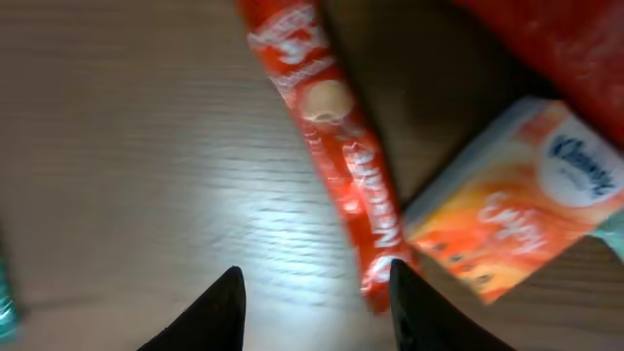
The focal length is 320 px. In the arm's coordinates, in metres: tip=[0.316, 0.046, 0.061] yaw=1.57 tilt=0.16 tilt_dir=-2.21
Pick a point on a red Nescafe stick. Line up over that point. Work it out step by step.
Red Nescafe stick: at (336, 126)
Going straight down, the gripper lands at: (327, 201)
Offset right in the image ≈ 0.004 m
Offset up in the image ≈ 0.041 m
Image right, in the arm's axes = (cos(yaw), sin(yaw)) = (cos(1.57), sin(1.57)) = (0.001, 1.000)
Image up, in the arm's axes = (-sin(yaw), cos(yaw)) = (-1.000, 0.001)
Move = offset right * image right + offset up * image up = 0.004 * (0.001, 1.000) + 0.041 * (-1.000, 0.001) = (-0.041, 0.004) m
Goal = tip + move = (0.316, 0.046) + (-0.041, 0.004) = (0.275, 0.050) m
Length of the move = sqrt((-0.041)^2 + 0.004^2) = 0.041 m
Lined up before moving (within 0.02 m)? 0.041 >= 0.02, so no
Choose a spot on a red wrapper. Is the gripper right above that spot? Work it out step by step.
Red wrapper: at (565, 39)
Going straight down, the gripper lands at: (327, 201)
Offset right in the image ≈ 0.078 m
Offset up in the image ≈ 0.073 m
Image right, in the arm's axes = (cos(yaw), sin(yaw)) = (cos(1.57), sin(1.57)) = (0.001, 1.000)
Image up, in the arm's axes = (-sin(yaw), cos(yaw)) = (-1.000, 0.001)
Move = offset right * image right + offset up * image up = 0.078 * (0.001, 1.000) + 0.073 * (-1.000, 0.001) = (-0.073, 0.078) m
Goal = tip + move = (0.316, 0.046) + (-0.073, 0.078) = (0.243, 0.124) m
Length of the move = sqrt((-0.073)^2 + 0.078^2) = 0.107 m
Lined up (within 0.02 m)? 0.107 >= 0.02, so no
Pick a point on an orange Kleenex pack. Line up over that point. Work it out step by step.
Orange Kleenex pack: at (517, 223)
Going straight down, the gripper lands at: (327, 201)
Offset right in the image ≈ 0.075 m
Offset up in the image ≈ 0.008 m (as if seen from straight overhead; perspective puts the point's pixel below the landing spot)
Image right, in the arm's axes = (cos(yaw), sin(yaw)) = (cos(1.57), sin(1.57)) = (0.001, 1.000)
Image up, in the arm's axes = (-sin(yaw), cos(yaw)) = (-1.000, 0.001)
Move = offset right * image right + offset up * image up = 0.075 * (0.001, 1.000) + 0.008 * (-1.000, 0.001) = (-0.008, 0.075) m
Goal = tip + move = (0.316, 0.046) + (-0.008, 0.075) = (0.308, 0.121) m
Length of the move = sqrt((-0.008)^2 + 0.075^2) = 0.075 m
Lined up before moving (within 0.02 m)? 0.075 >= 0.02, so no
